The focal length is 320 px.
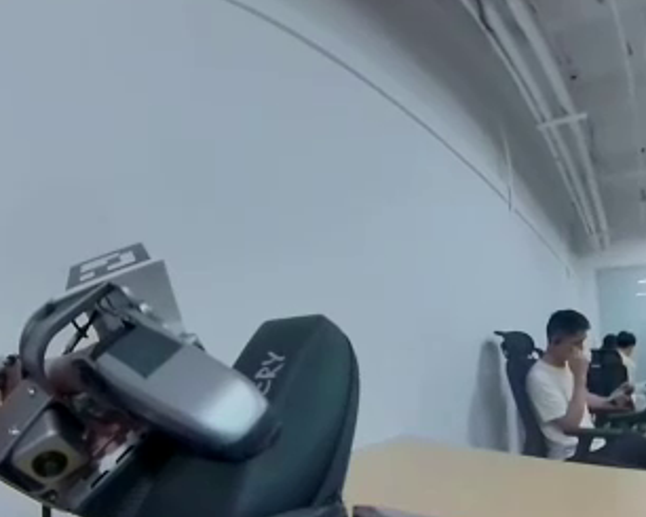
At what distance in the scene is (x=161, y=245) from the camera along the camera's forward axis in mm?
689

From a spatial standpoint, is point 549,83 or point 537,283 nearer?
point 549,83

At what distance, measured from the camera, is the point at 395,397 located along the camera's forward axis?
3.324ft

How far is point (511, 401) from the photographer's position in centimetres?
163.9

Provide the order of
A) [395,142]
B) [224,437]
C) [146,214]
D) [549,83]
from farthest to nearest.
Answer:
[549,83] → [395,142] → [146,214] → [224,437]

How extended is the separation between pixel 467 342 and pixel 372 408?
71.8 cm

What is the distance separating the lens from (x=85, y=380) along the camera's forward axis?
12.8 cm

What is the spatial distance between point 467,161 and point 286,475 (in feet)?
6.678

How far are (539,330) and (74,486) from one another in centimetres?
285.3

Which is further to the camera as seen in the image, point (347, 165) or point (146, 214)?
point (347, 165)

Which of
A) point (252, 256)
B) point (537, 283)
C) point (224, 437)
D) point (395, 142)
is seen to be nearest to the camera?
point (224, 437)

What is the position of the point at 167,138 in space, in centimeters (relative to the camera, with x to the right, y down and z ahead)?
(-37.3, -30.4, 76.0)

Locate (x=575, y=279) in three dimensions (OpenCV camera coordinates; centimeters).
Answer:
(342.0, 10.6, 363.6)

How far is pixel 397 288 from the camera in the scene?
3.781 ft

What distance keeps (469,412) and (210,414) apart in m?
1.574

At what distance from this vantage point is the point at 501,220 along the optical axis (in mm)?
2003

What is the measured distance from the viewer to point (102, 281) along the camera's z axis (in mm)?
156

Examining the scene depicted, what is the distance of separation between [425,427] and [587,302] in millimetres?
4457

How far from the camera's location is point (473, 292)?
1.535 meters

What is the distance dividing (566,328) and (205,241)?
1536 millimetres

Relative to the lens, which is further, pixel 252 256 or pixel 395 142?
pixel 395 142

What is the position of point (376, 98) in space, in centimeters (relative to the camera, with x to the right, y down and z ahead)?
(21.6, -69.5, 135.4)

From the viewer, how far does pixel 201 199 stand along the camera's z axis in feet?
2.547
